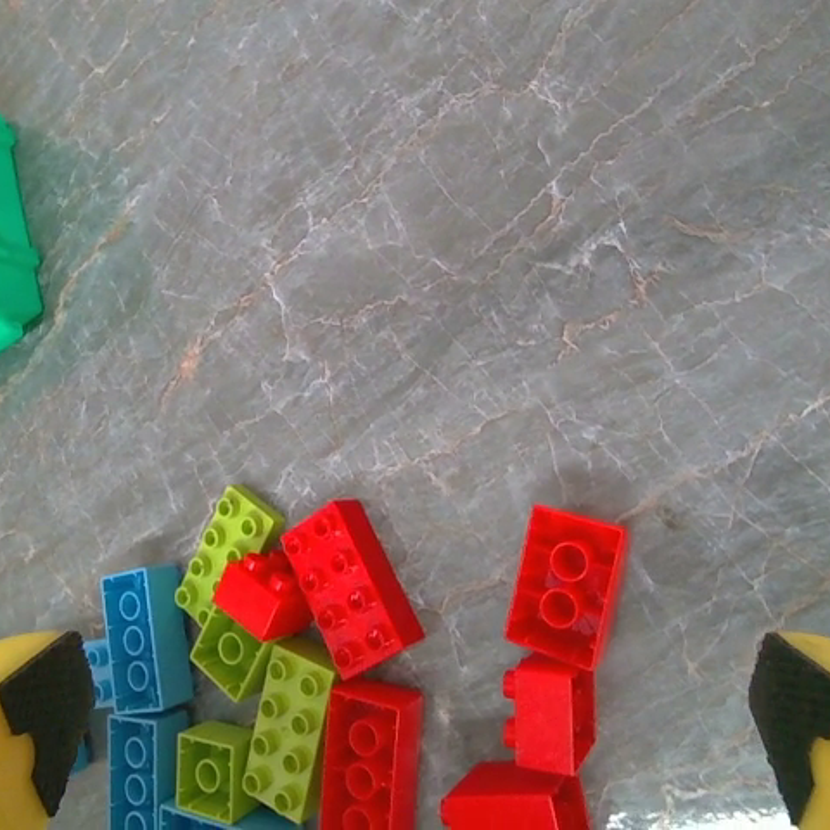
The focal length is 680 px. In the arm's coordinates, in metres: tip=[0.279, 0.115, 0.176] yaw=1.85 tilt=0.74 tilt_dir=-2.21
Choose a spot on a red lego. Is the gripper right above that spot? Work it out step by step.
Red lego: pixel (358, 600)
Where the gripper would land: (645, 557)
Error right in the picture ~ -0.104 m
Error up in the picture ~ -0.019 m
Picture right, in the arm's axes = (cos(yaw), sin(yaw)) = (cos(1.85), sin(1.85)) = (-0.276, 0.961)
Picture up, in the arm's axes = (-sin(yaw), cos(yaw)) = (-0.961, -0.276)
Move = error right * picture right + error up * picture up = -0.104 * (-0.276, 0.961) + (-0.019) * (-0.961, -0.276) = (0.047, -0.095) m
Target = tip + move = (0.279, 0.115) + (0.047, -0.095) = (0.326, 0.020) m
Length of the move = sqrt(0.047**2 + (-0.095)**2) = 0.106 m
Lined up (within 0.02 m)? 0.106 >= 0.02, so no
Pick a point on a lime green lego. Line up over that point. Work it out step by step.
Lime green lego: pixel (284, 756)
Where the gripper would land: (645, 557)
Error right in the picture ~ -0.137 m
Error up in the picture ~ -0.082 m
Picture right, in the arm's axes = (cos(yaw), sin(yaw)) = (cos(1.85), sin(1.85)) = (-0.276, 0.961)
Picture up, in the arm's axes = (-sin(yaw), cos(yaw)) = (-0.961, -0.276)
Move = error right * picture right + error up * picture up = -0.137 * (-0.276, 0.961) + (-0.082) * (-0.961, -0.276) = (0.117, -0.109) m
Target = tip + move = (0.279, 0.115) + (0.117, -0.109) = (0.396, 0.006) m
Length of the move = sqrt(0.117**2 + (-0.109)**2) = 0.160 m
Lined up before the move (within 0.02 m)? 0.160 >= 0.02, so no
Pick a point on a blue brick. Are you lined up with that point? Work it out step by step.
Blue brick: pixel (146, 635)
Where the gripper would land: (645, 557)
Error right in the picture ~ -0.221 m
Error up in the picture ~ -0.044 m
Picture right, in the arm's axes = (cos(yaw), sin(yaw)) = (cos(1.85), sin(1.85)) = (-0.276, 0.961)
Picture up, in the arm's axes = (-sin(yaw), cos(yaw)) = (-0.961, -0.276)
Move = error right * picture right + error up * picture up = -0.221 * (-0.276, 0.961) + (-0.044) * (-0.961, -0.276) = (0.103, -0.200) m
Target = tip + move = (0.279, 0.115) + (0.103, -0.200) = (0.382, -0.085) m
Length of the move = sqrt(0.103**2 + (-0.200)**2) = 0.225 m
Lined up (within 0.02 m)? 0.225 >= 0.02, so no
